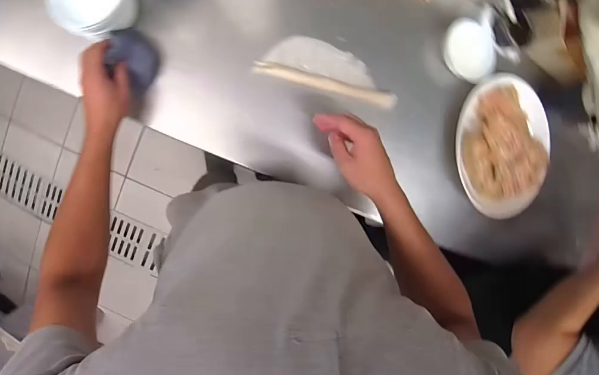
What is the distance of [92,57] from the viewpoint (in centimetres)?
43.1

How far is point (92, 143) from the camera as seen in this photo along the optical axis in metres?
0.420

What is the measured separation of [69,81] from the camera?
524 millimetres

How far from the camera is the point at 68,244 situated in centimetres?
35.4

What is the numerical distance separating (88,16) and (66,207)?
25.2 cm

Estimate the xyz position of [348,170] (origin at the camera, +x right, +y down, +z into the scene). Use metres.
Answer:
(0.064, -0.021, 0.480)

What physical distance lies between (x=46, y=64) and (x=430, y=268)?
69.9 centimetres

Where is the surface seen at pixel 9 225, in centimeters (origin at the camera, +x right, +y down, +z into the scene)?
(-128.8, 22.9, 128.2)

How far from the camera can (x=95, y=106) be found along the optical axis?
427mm

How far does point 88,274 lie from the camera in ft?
1.212

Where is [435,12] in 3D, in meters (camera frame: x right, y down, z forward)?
(0.278, -0.318, 0.617)

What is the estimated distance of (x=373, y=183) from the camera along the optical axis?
475mm

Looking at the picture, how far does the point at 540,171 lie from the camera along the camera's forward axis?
0.613m

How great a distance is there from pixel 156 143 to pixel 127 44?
970 mm

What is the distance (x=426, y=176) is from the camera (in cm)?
68.6

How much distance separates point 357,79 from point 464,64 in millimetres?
208
